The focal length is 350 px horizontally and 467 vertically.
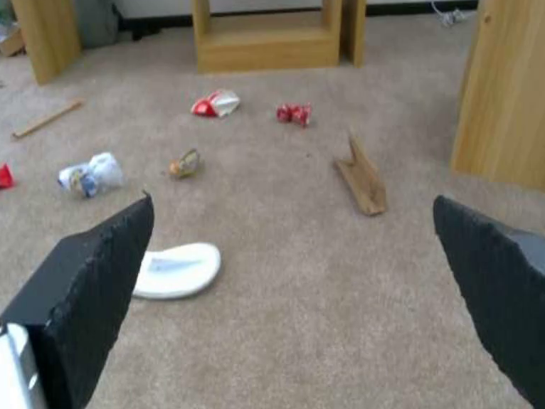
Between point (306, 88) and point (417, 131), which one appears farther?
point (306, 88)

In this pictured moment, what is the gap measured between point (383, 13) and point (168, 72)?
1241 millimetres

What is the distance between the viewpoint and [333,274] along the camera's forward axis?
68.2cm

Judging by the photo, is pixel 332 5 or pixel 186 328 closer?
pixel 186 328

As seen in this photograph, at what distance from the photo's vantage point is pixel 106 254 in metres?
0.085

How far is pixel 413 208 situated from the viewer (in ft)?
2.648

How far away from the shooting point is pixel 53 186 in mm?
916

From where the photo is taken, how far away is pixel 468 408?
0.499 metres

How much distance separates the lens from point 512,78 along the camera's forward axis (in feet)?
2.515

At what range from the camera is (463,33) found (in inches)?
67.33

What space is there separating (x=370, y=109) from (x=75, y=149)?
958mm

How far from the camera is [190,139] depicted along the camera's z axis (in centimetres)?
106.6

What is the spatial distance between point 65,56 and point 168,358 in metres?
1.494

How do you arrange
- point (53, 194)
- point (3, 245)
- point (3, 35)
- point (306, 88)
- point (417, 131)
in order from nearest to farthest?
point (3, 245) < point (53, 194) < point (417, 131) < point (306, 88) < point (3, 35)

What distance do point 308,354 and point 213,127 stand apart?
71.3 centimetres

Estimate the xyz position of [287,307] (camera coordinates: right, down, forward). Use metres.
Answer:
(0.027, 0.143, 0.632)

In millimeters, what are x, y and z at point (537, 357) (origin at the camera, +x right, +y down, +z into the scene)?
(64, 28, 83)

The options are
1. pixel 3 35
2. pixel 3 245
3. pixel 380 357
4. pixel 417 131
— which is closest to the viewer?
pixel 380 357

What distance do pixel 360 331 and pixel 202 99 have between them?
84.7 cm

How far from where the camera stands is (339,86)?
130.7 centimetres

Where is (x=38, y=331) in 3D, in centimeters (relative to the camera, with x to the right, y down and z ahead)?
(-4.7, 1.9, 6.7)

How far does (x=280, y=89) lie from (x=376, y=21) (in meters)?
0.914

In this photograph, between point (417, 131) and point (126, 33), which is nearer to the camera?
point (417, 131)
